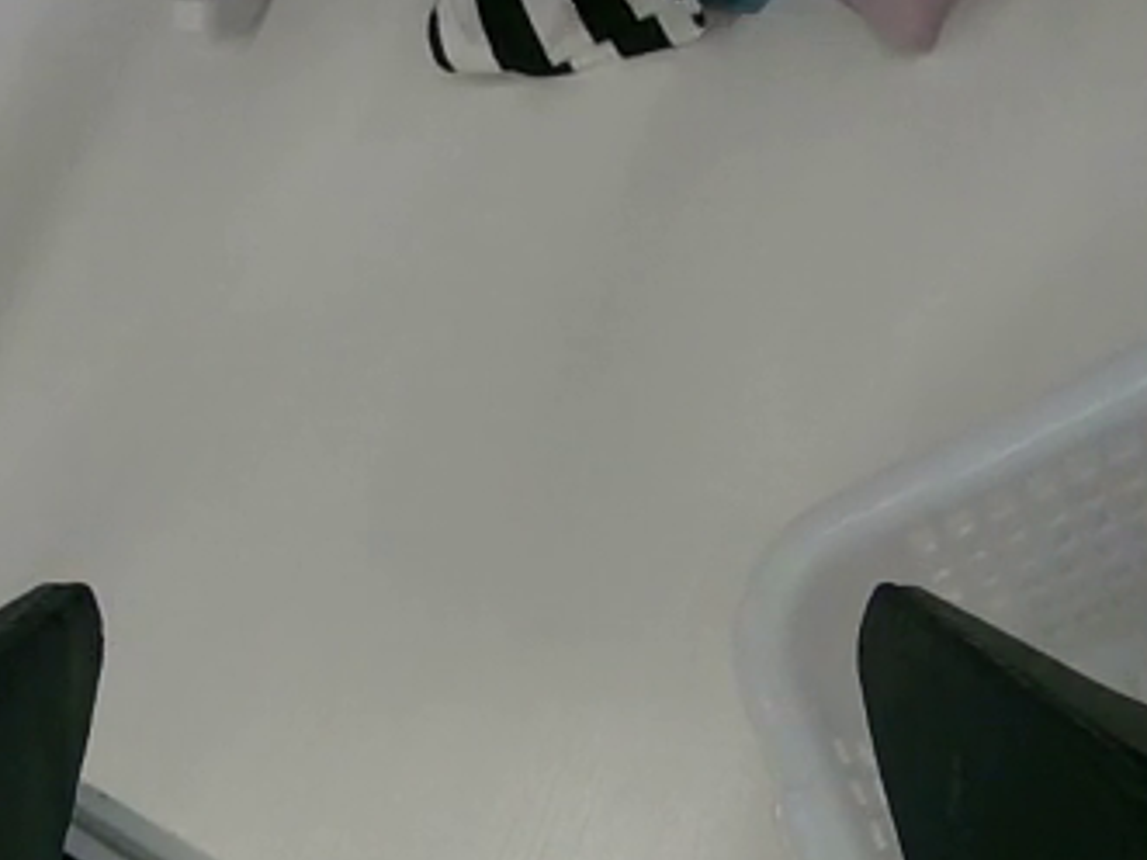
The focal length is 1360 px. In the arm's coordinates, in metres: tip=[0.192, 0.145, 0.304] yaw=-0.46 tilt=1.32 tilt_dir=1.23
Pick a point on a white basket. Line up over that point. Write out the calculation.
White basket: pixel (1037, 560)
Spot straight below the gripper: (846, 832)
Error right in the picture ≈ 0.049 m
Error up in the picture ≈ 0.069 m
Picture right, in the arm's axes = (cos(yaw), sin(yaw)) = (cos(-0.46), sin(-0.46)) = (0.896, -0.444)
Picture up, in the arm's axes = (-sin(yaw), cos(yaw)) = (0.444, 0.896)
Move = error right × picture right + error up × picture up = 0.049 × (0.896, -0.444) + 0.069 × (0.444, 0.896) = (0.075, 0.040) m
Target = tip + move = (0.192, 0.145) + (0.075, 0.040) = (0.267, 0.185) m
Length of the move = √(0.075² + 0.040²) = 0.085 m
Lined up before moving (within 0.02 m)? 0.085 ≥ 0.02, so no
